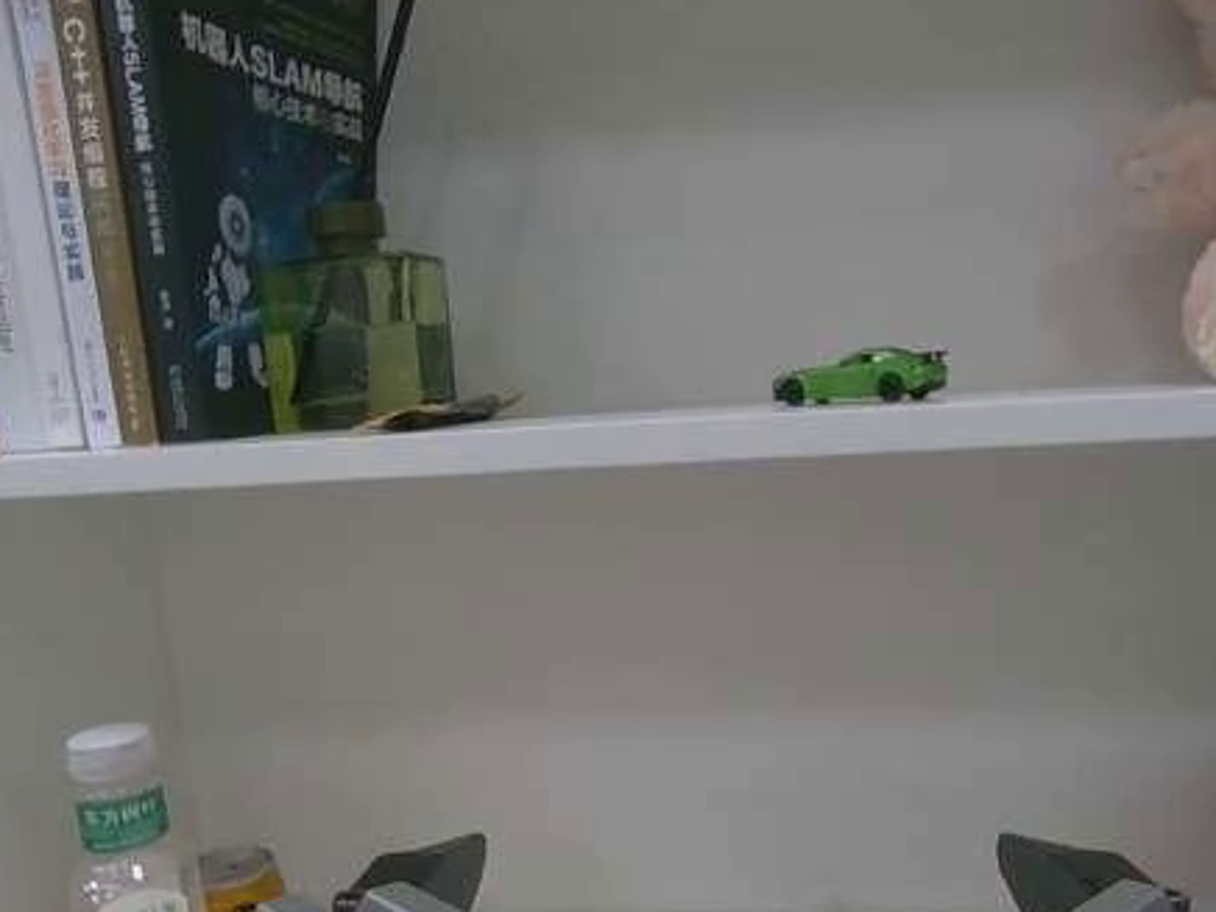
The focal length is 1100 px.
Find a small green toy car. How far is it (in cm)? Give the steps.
Pixel: (885, 372)
Edges: (776, 379), (946, 374)
Size in pixels = √((946 - 776)² + (379 - 374)²) = 170 px
Real size ≈ 7.9 cm
Depth = focal length × real size / size in pixels = 1100 × 7.9 / 170 = 51.1 cm
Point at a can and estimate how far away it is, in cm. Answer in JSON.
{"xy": [241, 879], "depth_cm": 64.7}
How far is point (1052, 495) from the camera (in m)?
0.67
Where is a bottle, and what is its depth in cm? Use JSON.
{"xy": [135, 893], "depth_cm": 54.6}
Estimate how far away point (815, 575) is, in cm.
70.1
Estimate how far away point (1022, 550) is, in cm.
68.2
